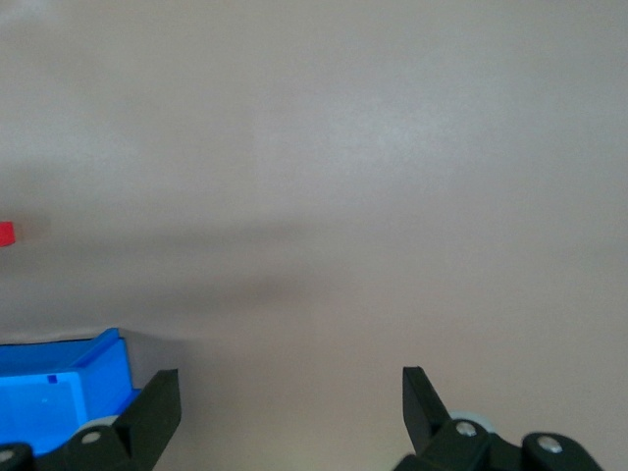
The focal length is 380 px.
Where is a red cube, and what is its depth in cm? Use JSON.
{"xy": [5, 235], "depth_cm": 59.9}
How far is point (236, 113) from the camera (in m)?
0.57
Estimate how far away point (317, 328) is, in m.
0.63
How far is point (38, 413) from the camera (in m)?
0.65
